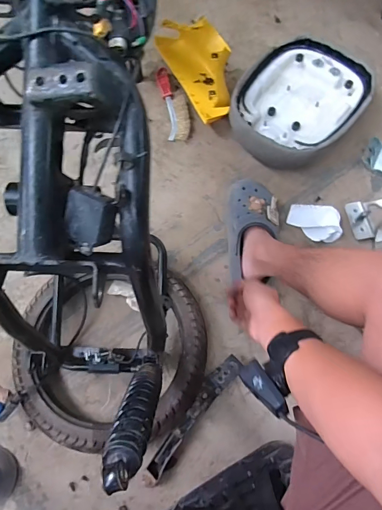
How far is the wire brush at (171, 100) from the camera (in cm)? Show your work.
Opposite edges: (165, 67), (179, 141)
Actual span parallel to the image plane: about 19.8 cm
Span in pixels = sqrt((179 - 165)^2 + (141 - 67)^2) = 75 px
Focal length: about 360 px
Distance = focal length * actual span / span in pixels = 360 * 19.8 / 75 = 95.0 cm
